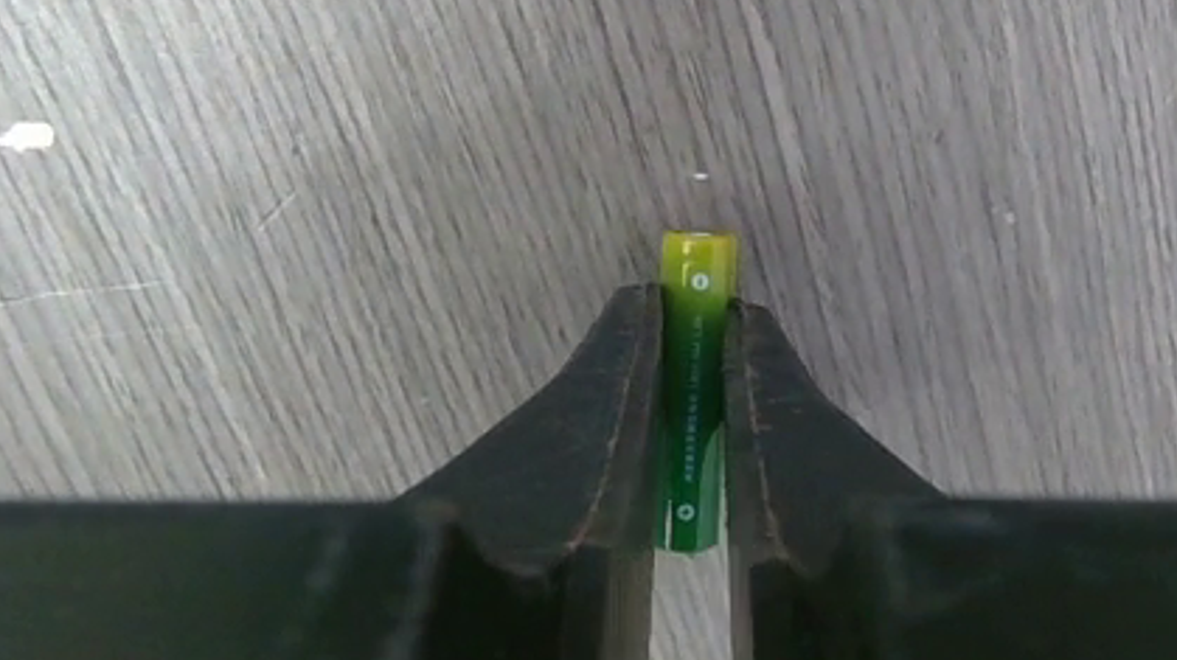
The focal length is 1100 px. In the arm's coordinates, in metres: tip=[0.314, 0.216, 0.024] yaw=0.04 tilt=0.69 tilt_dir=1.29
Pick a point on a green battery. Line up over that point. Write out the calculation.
Green battery: at (698, 271)
Where the gripper would land: (691, 317)
Offset right in the picture: about -0.001 m
Offset up in the picture: about 0.008 m
Picture right, in the arm's axes = (cos(yaw), sin(yaw)) = (cos(0.04), sin(0.04)) = (0.999, 0.040)
Picture up, in the arm's axes = (-sin(yaw), cos(yaw)) = (-0.040, 0.999)
Move = offset right * picture right + offset up * picture up = -0.001 * (0.999, 0.040) + 0.008 * (-0.040, 0.999) = (-0.001, 0.008) m
Goal = tip + move = (0.314, 0.216) + (-0.001, 0.008) = (0.313, 0.224) m
Distance to move = sqrt((-0.001)^2 + 0.008^2) = 0.008 m
Already lined up (within 0.02 m)? 0.008 < 0.02, so yes
